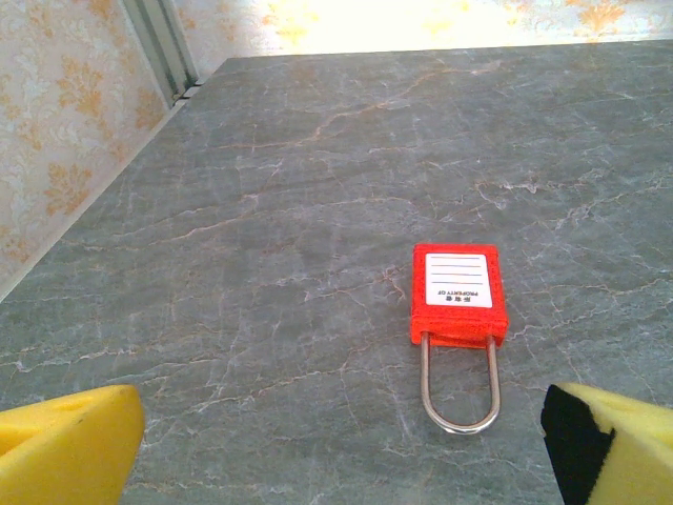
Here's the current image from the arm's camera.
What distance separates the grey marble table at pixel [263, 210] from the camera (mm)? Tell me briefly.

Somewhere near 266 mm.

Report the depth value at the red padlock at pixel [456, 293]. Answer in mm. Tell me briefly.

Maybe 177 mm.

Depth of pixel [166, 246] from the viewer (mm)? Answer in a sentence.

It's 254 mm away.

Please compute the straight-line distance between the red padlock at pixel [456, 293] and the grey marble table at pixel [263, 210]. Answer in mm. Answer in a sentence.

The distance is about 139 mm.

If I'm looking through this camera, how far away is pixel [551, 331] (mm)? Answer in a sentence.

The depth is 181 mm.

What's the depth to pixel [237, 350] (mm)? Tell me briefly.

Roughly 195 mm from the viewpoint.

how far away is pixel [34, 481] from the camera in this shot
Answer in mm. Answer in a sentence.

I'd say 66 mm.

